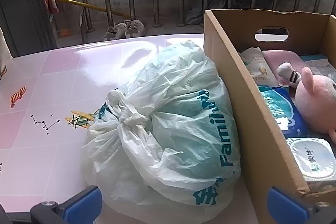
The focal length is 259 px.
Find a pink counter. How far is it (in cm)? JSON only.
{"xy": [20, 114], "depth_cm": 42.4}
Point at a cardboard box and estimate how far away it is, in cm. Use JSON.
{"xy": [251, 117], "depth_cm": 26.4}
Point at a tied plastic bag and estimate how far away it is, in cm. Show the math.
Location: (168, 131)
Edge pixels: (121, 86), (221, 211)
Apparent size = √((221 - 121)² + (211 - 86)²) = 160 px
Physical size ≈ 19.0 cm
Depth = focal length · physical size / apparent size = 259 · 19.0 / 160 = 30.8 cm
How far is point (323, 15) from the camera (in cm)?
45.3
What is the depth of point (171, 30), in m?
1.52
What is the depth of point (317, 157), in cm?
27.3
